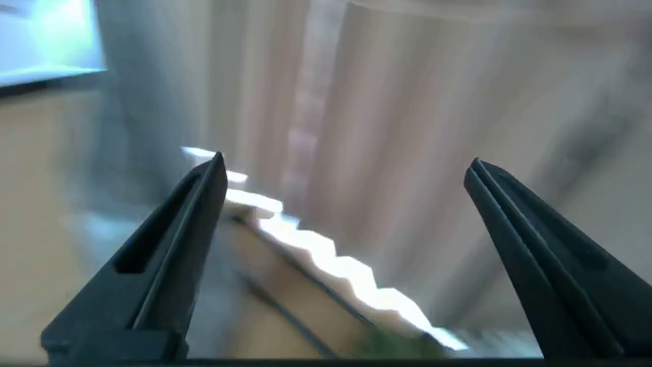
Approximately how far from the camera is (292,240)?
113.0cm

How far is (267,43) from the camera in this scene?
0.85 m

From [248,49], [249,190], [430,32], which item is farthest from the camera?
[249,190]

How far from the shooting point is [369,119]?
82.9 centimetres

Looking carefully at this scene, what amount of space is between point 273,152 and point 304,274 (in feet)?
1.31

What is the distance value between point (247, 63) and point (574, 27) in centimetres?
73.6

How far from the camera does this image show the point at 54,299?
2.859 feet

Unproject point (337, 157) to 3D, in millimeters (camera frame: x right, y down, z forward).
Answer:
(39, -78, 945)

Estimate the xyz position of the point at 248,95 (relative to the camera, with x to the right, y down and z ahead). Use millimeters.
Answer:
(-225, -266, 981)

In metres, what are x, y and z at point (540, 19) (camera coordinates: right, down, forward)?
(0.366, -0.280, 0.555)

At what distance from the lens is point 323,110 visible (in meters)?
0.87

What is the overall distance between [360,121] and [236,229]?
57.6 cm

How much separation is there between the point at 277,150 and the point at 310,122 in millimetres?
179

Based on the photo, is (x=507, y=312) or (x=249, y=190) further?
(x=249, y=190)

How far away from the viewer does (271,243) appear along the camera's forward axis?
3.644ft

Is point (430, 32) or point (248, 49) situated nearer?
point (430, 32)

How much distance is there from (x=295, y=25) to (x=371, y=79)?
0.23 m

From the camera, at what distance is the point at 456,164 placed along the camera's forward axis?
75.7 cm

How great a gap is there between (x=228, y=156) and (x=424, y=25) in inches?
31.81

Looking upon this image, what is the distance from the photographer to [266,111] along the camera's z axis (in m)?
0.98

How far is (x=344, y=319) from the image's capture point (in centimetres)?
96.5

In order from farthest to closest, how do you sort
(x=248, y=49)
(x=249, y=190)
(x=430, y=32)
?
1. (x=249, y=190)
2. (x=248, y=49)
3. (x=430, y=32)

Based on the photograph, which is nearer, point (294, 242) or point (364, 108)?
point (364, 108)
